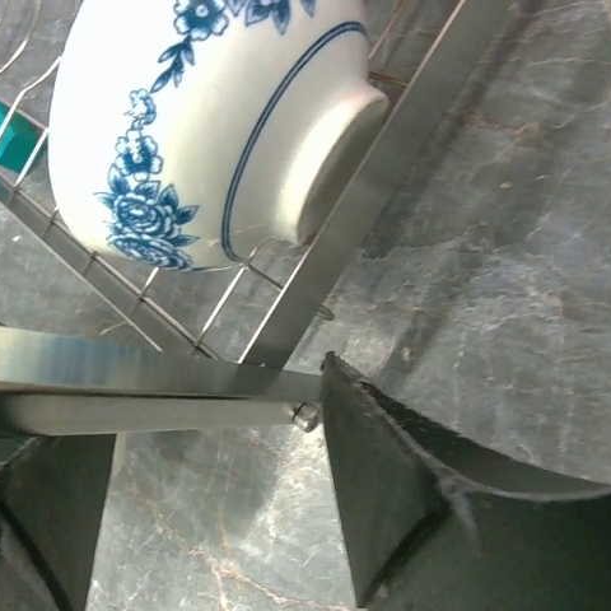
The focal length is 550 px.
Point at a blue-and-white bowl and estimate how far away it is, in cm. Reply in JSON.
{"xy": [197, 115], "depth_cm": 12.7}
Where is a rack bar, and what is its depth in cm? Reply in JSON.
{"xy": [7, 363], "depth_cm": 9.1}
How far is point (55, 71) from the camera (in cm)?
37.7
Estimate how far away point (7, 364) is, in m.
0.090
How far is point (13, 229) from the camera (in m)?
0.373
